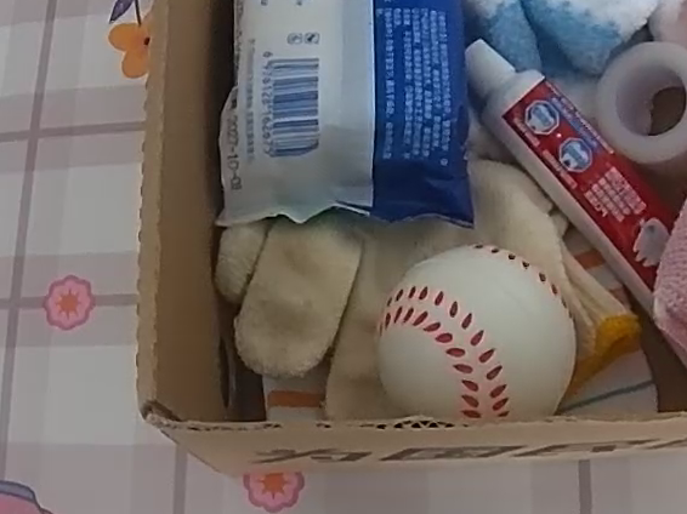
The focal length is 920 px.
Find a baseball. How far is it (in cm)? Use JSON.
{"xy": [473, 336], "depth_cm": 23.5}
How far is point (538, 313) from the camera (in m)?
0.242
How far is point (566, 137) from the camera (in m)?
0.293
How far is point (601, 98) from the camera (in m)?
0.306
